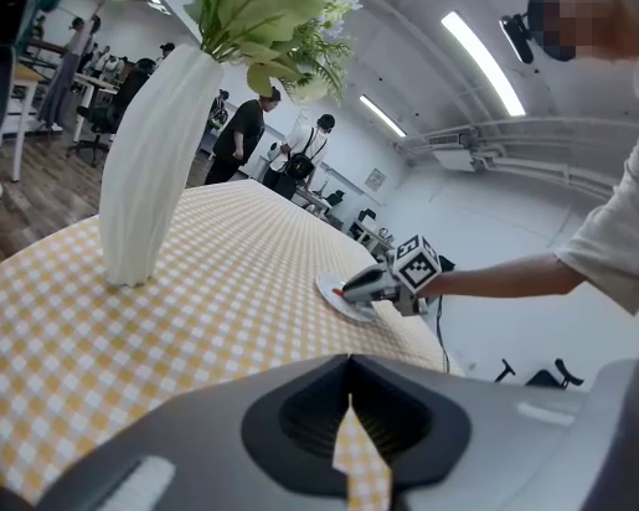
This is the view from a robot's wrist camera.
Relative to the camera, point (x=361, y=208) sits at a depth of 522.0 centimeters.
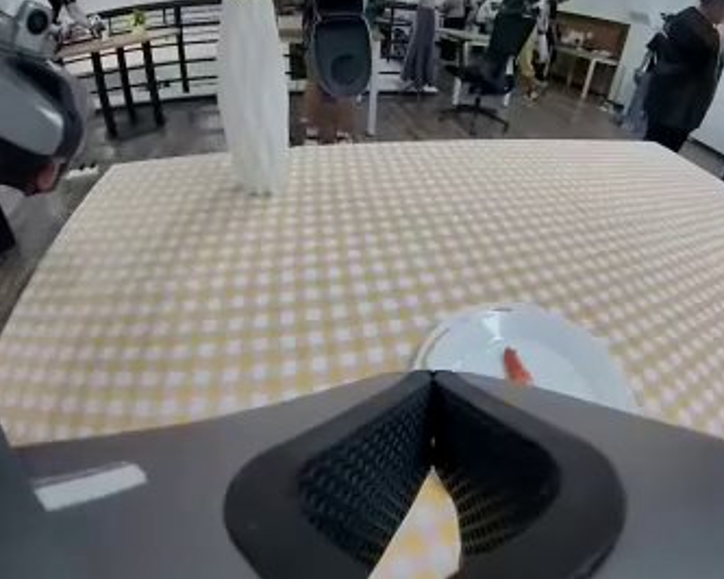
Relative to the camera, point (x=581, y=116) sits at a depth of 312.0 centimeters.
